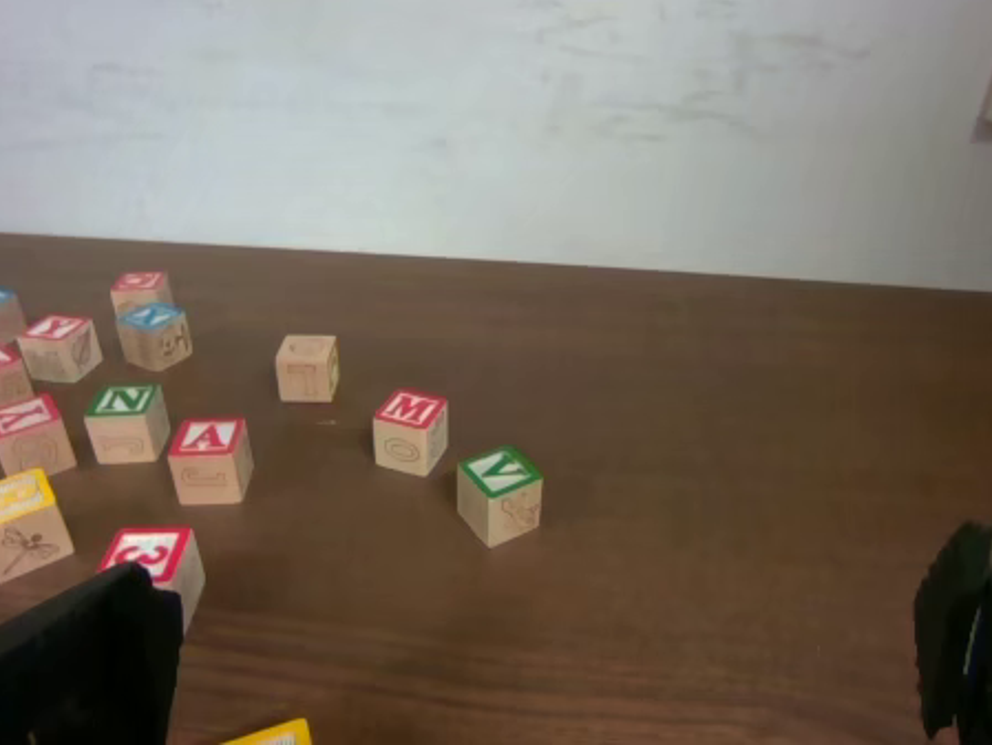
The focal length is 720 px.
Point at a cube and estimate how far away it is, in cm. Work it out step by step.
Location: (14, 513)
Opposite edges: (1, 481), (34, 568)
Apparent size = sqrt((34 - 1)^2 + (568 - 481)^2) = 93 px
True size ≈ 4.1 cm
Depth = focal length * true size / apparent size = 720 * 4.1 / 93 = 31.7 cm
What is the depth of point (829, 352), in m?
0.52
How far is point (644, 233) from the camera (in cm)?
62.5
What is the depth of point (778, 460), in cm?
40.4
